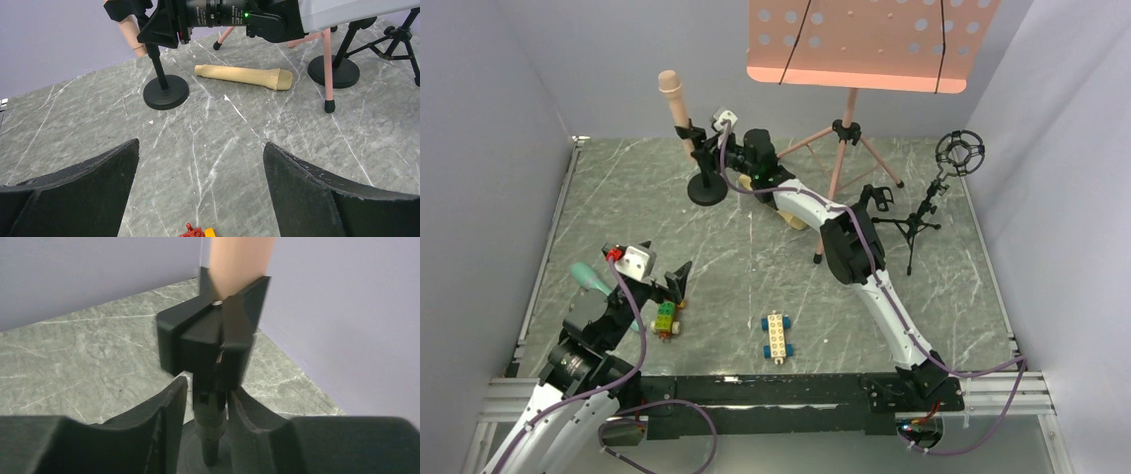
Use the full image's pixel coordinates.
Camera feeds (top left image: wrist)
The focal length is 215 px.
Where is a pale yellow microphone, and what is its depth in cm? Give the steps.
Position in the image: (242, 76)
Opposite edges: (195, 74), (292, 80)
Size in the image = sqrt((292 - 195)**2 + (80 - 74)**2) = 97 px
True size ~ 23.2 cm
Depth = focal length * true size / size in the image = 215 * 23.2 / 97 = 51.4 cm
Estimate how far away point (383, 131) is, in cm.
40.8
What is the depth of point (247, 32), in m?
0.33
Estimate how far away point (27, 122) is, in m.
0.50
